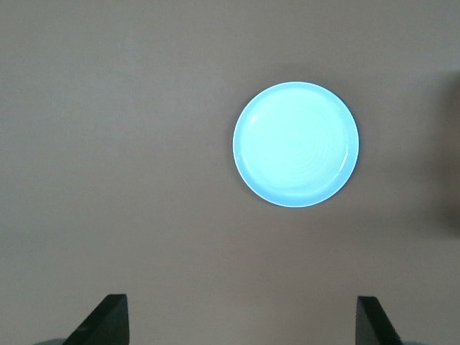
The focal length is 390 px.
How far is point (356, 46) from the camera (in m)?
0.573
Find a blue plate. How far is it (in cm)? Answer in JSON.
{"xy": [295, 146], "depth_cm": 58.4}
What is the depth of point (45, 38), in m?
0.586
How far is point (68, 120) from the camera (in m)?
0.599
